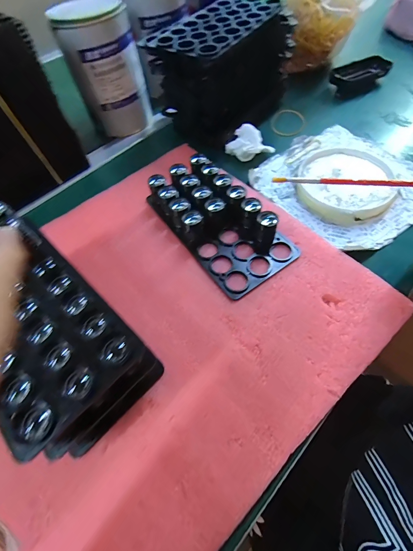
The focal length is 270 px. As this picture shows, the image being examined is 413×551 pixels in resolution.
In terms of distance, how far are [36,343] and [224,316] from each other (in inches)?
6.41

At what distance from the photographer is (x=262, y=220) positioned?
0.293 metres

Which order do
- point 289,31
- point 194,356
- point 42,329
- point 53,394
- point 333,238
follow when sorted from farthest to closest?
point 289,31 → point 333,238 → point 194,356 → point 42,329 → point 53,394

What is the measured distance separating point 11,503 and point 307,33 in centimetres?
70.9

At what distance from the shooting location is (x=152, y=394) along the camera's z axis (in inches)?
9.55

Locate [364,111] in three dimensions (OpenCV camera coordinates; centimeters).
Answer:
(27.4, -28.4, 46.9)

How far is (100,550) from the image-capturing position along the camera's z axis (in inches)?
7.42

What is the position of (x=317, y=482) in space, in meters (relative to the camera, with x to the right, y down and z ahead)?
(0.152, 0.283, 0.372)

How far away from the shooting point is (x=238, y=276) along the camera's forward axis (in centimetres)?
29.9

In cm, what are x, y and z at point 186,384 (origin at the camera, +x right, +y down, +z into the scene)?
(-1.8, 9.8, 24.5)

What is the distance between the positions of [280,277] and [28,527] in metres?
0.295

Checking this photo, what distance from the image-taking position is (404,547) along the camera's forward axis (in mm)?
211

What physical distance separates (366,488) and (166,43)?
54.6 centimetres

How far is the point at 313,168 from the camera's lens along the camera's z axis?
368 mm

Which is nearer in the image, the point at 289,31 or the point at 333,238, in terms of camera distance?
the point at 333,238

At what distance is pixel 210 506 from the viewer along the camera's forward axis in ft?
0.660

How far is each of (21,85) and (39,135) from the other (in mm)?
56

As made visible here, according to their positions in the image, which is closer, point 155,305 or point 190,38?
point 155,305

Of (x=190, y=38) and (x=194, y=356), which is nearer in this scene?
(x=194, y=356)

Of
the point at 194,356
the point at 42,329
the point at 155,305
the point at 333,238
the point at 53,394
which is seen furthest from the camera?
the point at 333,238

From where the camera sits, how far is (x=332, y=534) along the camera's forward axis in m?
0.344

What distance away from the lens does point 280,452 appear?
0.705ft
